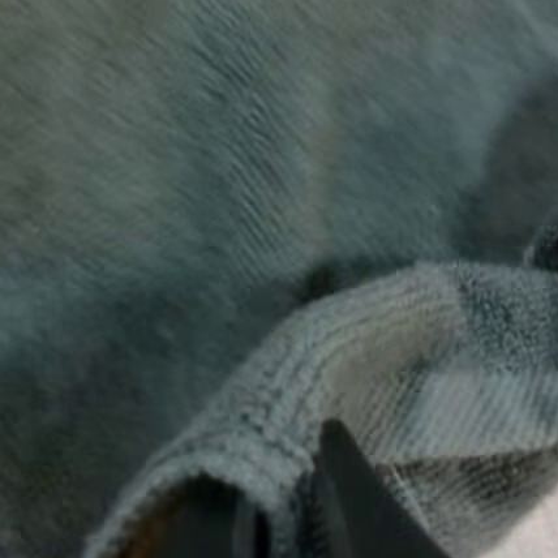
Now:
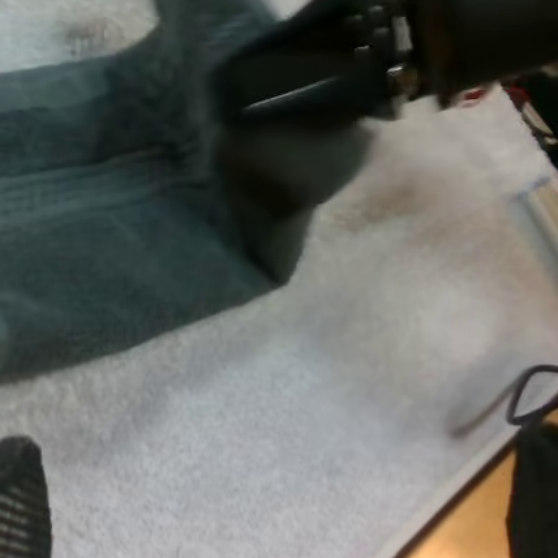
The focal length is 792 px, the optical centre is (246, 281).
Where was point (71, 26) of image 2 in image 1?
out of view
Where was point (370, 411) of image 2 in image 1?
out of view
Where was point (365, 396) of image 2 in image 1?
out of view
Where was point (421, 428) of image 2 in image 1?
out of view
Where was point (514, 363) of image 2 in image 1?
out of view
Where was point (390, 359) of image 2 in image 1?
out of view
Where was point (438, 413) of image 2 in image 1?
out of view
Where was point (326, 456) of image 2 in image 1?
out of view
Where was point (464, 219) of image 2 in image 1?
out of view
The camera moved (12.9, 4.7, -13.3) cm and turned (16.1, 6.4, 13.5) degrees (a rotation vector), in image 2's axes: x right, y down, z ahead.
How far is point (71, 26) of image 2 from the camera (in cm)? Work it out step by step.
Same point in image 1: out of view, so can't triangulate
Depth by eye ≈ 41.1 cm
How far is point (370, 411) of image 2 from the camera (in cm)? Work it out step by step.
Same point in image 1: out of view, so can't triangulate
Depth by eye ≈ 41.5 cm
